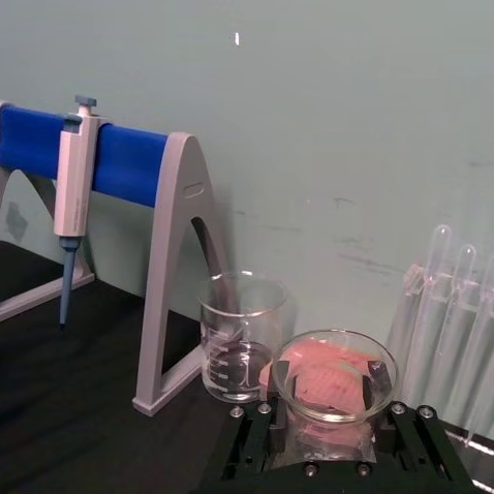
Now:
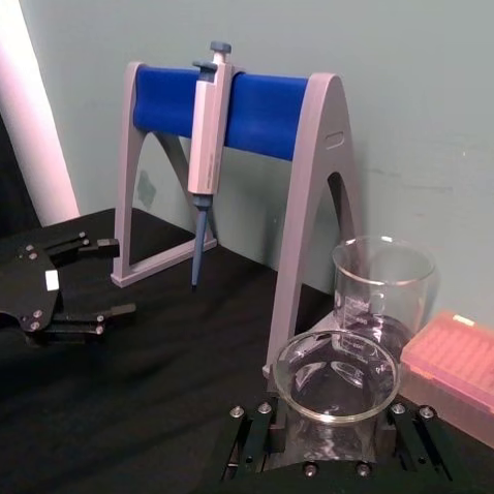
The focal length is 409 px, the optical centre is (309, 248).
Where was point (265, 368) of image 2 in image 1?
[135, 400]
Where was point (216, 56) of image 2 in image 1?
[81, 108]
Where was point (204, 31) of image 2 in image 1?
[75, 73]
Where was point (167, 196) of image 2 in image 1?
[40, 230]
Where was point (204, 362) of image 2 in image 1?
[72, 400]
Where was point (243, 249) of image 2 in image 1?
[120, 283]
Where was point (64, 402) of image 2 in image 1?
out of view
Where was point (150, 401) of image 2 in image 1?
[8, 446]
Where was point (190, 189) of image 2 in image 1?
[56, 232]
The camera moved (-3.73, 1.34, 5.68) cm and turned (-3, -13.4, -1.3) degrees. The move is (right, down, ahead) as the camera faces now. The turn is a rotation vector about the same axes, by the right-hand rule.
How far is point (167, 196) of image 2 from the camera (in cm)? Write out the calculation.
In image 1: (40, 230)
Lens distortion: small
Corrected for the turn = (40, 230) rotated by (3, 13.4, 1.3) degrees = (161, 207)
Disparity in y = 207 − 196 = 11 px
Pixels from centre = 207 − 248 = -41 px
Depth = (focal length × move down − pixels from centre × move ahead) / disparity = (409 × 1.34 − (-41) × 5.68) / 11 = (548.06 − (-232.88)) / 11 = 780.94 / 11 = 71.0 cm
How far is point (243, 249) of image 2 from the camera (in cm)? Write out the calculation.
In image 1: (120, 283)
Lens distortion: small
Corrected for the turn = (120, 283) rotated by (3, 13.4, 1.3) degrees = (226, 257)
Disparity in x = 226 − 243 = -17 px
Pixels from centre = 226 − 309 = -83 px
Depth = (focal length × move right − pixels from centre × move ahead) / disparity = (409 × (-3.73) − (-83) × 5.68) / (-17) = (-1525.57 − (-471.44)) / (-17) = -1054.13 / (-17) = 62.0 cm
